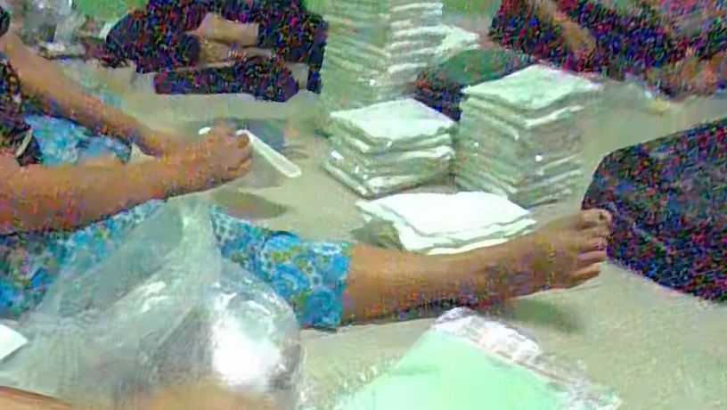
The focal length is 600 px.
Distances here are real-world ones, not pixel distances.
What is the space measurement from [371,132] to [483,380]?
1.650ft

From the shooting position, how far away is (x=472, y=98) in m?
1.00

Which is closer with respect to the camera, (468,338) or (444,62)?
(468,338)

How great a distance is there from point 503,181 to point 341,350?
45.3cm

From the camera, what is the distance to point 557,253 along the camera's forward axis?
0.75m

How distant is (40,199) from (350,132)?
510mm

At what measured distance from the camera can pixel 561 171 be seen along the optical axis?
3.375ft

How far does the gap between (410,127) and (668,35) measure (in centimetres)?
53.0

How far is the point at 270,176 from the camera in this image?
0.91 m

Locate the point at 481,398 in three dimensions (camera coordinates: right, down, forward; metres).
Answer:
(0.134, 0.221, 0.688)

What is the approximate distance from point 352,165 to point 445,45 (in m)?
0.30

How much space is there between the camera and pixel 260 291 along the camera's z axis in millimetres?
651

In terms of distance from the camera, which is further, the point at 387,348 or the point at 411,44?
the point at 411,44

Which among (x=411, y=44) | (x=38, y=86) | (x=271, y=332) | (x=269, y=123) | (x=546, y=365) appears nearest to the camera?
(x=271, y=332)

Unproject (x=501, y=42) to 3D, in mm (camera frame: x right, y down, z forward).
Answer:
(255, -301, 1119)

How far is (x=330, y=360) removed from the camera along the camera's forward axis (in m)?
0.71

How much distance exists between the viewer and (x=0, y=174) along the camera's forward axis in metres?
0.63

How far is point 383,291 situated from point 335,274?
0.07 m

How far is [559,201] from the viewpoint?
41.79 inches

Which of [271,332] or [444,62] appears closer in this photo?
[271,332]

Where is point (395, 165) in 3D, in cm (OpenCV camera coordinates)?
(5.4, -6.8, 103.1)

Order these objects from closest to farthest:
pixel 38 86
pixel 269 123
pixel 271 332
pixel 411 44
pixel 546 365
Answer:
pixel 271 332 → pixel 546 365 → pixel 38 86 → pixel 411 44 → pixel 269 123

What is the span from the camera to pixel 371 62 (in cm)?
106.6
